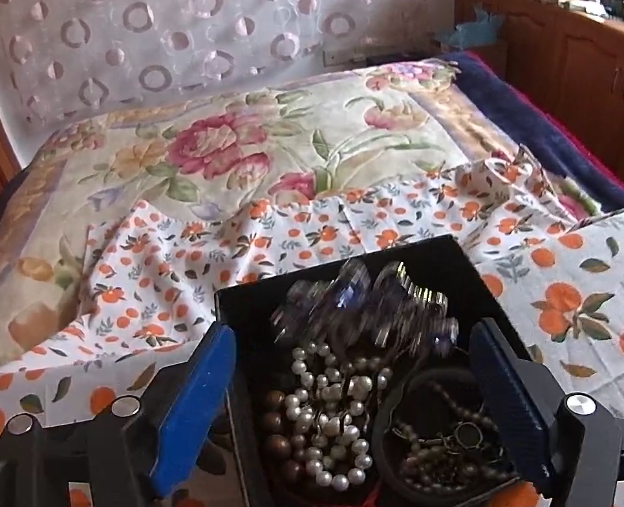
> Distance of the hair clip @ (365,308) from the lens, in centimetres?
19.6 centimetres
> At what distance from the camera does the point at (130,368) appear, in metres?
0.230 metres
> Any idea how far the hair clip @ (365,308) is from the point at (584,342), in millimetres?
142 millimetres
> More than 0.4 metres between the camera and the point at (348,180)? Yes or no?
yes
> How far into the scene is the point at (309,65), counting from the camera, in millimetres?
1855 millimetres
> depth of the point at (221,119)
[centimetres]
104.2 centimetres
